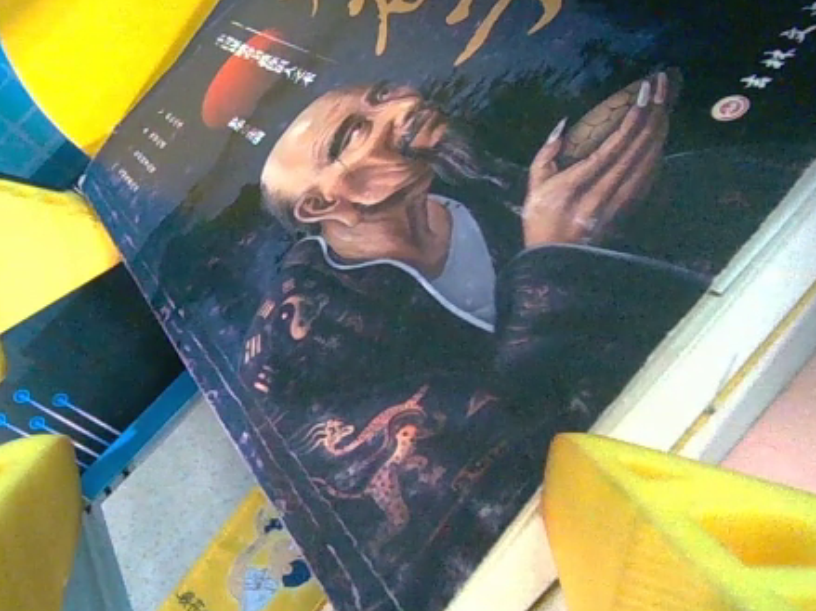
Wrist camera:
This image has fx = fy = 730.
Operator: From the gripper's perspective, how far above or below its aim is the dark portrait book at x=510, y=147? In inches, please. Format: JSON Use signs: + is down.
Robot: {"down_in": -0.9}
Operator: Test item: indicate whether the dark portrait book is located left or right of the gripper. Format: JSON
Robot: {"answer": "right"}
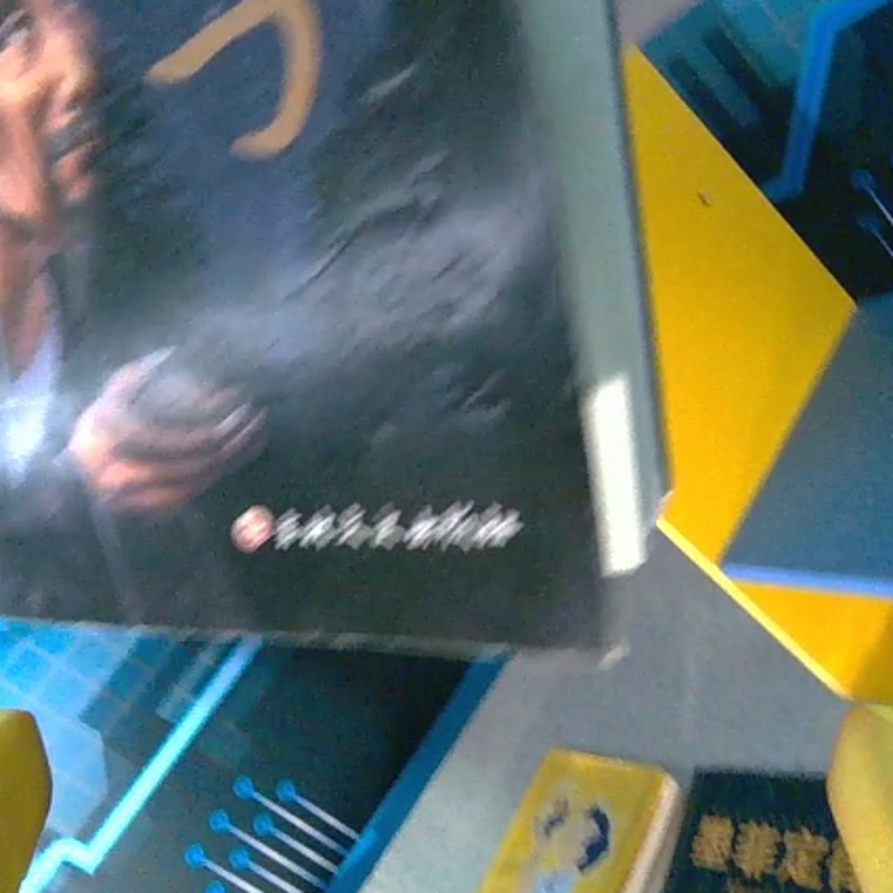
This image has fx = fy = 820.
Operator: From the gripper's perspective, how far above or below its aim is the dark portrait book at x=260, y=317? In inches, please. Format: JSON Count down as positive.
Robot: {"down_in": -1.6}
Operator: Test item: indicate whether the dark portrait book at x=260, y=317 is located left or right of the gripper. Format: JSON
Robot: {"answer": "left"}
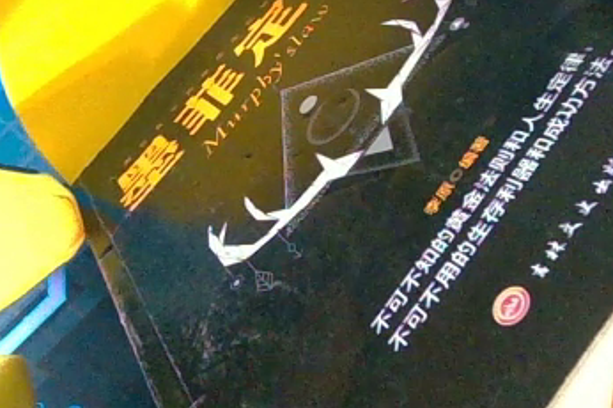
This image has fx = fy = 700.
Operator: From the gripper's perspective, how far above or below its aim is the black book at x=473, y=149? In inches, please. Format: JSON Use signs: + is down.
Robot: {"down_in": -0.5}
Operator: Test item: indicate whether the black book is located left or right of the gripper. Format: JSON
Robot: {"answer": "right"}
